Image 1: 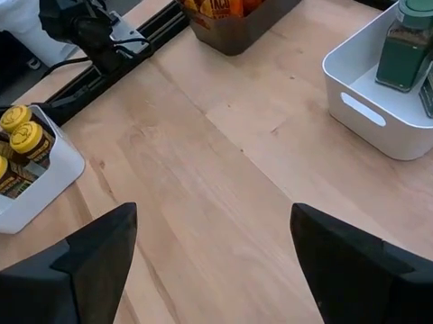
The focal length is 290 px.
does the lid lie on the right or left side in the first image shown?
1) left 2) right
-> 2)
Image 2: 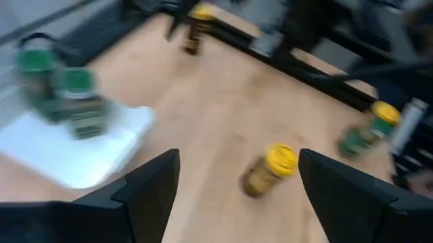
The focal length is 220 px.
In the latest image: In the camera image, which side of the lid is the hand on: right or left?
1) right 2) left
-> 2)
